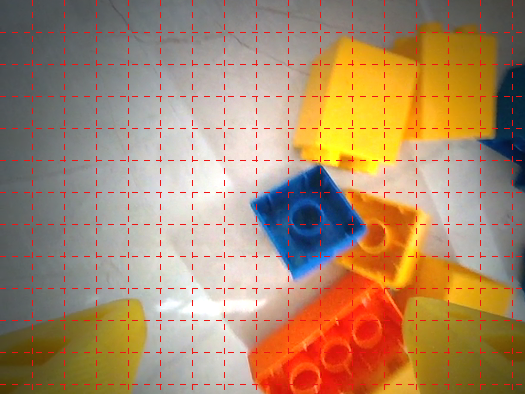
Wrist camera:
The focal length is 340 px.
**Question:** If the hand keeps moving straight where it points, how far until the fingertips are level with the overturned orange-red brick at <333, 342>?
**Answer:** 2.6 cm along the approach axis.

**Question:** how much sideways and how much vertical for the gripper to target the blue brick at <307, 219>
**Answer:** 1.3 cm right and 0.5 cm up, then it's aligned.

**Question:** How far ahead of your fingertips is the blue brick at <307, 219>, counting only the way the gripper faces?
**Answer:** 4.3 cm more.

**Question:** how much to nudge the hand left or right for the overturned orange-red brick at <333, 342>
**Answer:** 2.4 cm right.

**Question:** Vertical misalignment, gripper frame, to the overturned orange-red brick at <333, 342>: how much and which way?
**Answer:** Nudge it 4.3 cm down.

